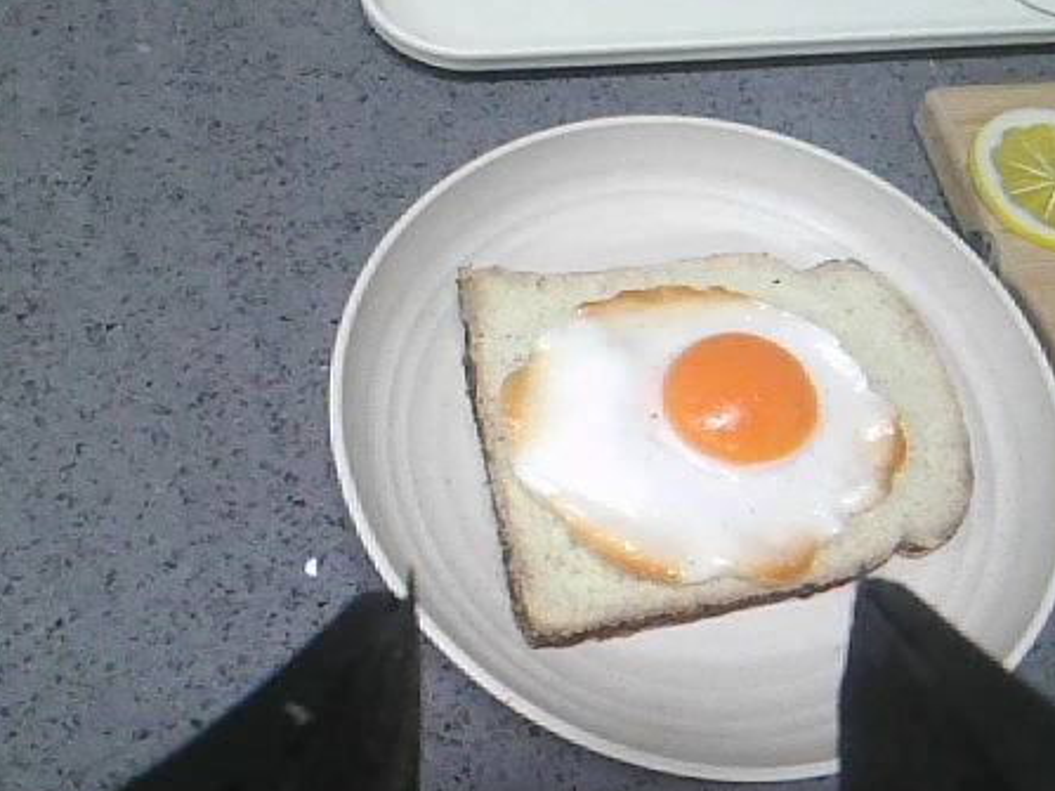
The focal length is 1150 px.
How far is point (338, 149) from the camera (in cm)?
36.1
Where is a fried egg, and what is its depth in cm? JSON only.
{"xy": [702, 430], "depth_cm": 29.8}
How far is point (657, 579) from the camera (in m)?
0.282
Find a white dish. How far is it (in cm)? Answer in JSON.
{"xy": [723, 700], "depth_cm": 28.5}
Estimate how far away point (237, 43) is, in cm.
37.6
